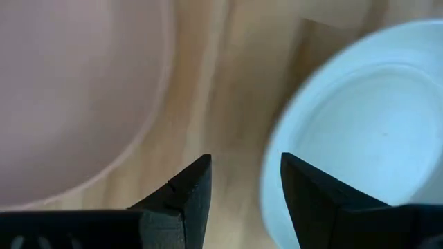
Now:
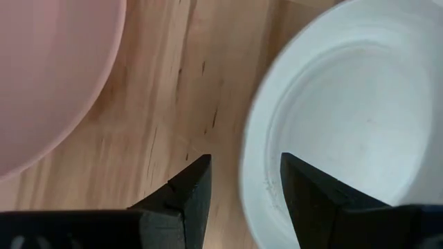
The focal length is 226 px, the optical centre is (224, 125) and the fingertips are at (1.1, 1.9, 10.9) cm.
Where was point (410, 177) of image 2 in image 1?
[419, 184]
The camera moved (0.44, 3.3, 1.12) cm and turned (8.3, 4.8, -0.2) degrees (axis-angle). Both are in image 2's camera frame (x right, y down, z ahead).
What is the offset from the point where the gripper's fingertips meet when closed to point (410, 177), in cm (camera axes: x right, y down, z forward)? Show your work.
Match in image 1: (419, 184)
Lens distortion: small
Corrected for the turn = (419, 184) rotated by (-8.3, -4.8, 0.2) degrees = (396, 216)
Shift in y = 216 − 177 = 39 px
Pixels from centre = 216 − 125 = 91 px
Depth = (focal length × move down − pixels from centre × move ahead) / shift = (226 × 3.3 − 91 × 1.12) / 39 = (745.8 − 101.92) / 39 = 643.88 / 39 = 16.5 cm
Right of the camera ≈ 13.7 cm
Down from the camera ≈ 3.9 cm
From the fingertips = (right, down, depth) − fingertips = (13.7, 3.9, 16.5) − (1.1, 1.9, 10.9) = (12.6, 2.0, 5.6) cm
Would closing now pinch that exact spot? no
